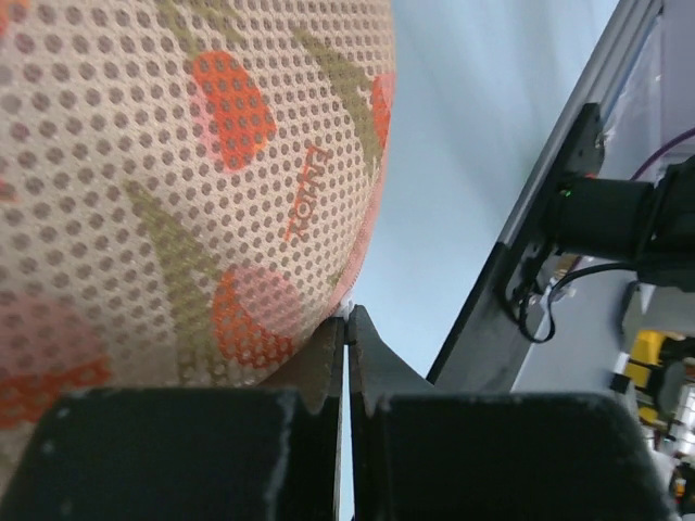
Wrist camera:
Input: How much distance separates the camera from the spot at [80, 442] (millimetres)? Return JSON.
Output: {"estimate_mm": 32}
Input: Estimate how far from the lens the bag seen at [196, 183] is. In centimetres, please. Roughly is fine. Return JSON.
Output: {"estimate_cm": 10}
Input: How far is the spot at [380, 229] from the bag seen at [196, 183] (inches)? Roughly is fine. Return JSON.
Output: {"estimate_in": 5}
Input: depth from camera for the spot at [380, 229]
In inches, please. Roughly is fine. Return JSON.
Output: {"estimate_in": 8}
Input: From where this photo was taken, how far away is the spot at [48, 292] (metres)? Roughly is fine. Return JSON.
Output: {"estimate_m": 0.08}
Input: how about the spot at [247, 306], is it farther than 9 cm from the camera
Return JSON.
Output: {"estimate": true}
